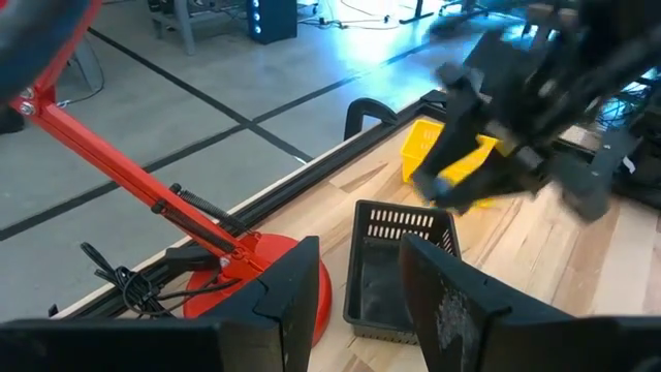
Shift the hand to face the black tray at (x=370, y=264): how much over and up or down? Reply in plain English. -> Shift it 3.3cm right and 15.9cm down.
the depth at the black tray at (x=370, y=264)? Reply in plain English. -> That's 38.9cm.
